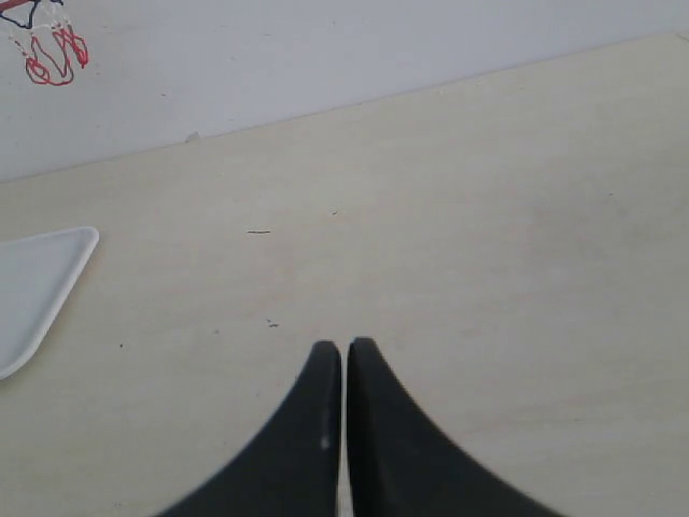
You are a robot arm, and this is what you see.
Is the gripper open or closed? The gripper looks closed or very nearly closed.
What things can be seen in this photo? White tray, red looped netting, tabletop, dark gripper fingers
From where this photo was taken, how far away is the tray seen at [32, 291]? 18.3 inches.
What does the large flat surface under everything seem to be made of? Pale wood or wood-look material
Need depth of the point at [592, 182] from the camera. Looks like 16.5 inches.
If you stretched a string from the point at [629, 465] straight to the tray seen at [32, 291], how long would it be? The distance is about 18.1 inches.
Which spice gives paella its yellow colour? Saffron
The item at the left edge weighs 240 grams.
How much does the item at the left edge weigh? It weighs 240 grams.
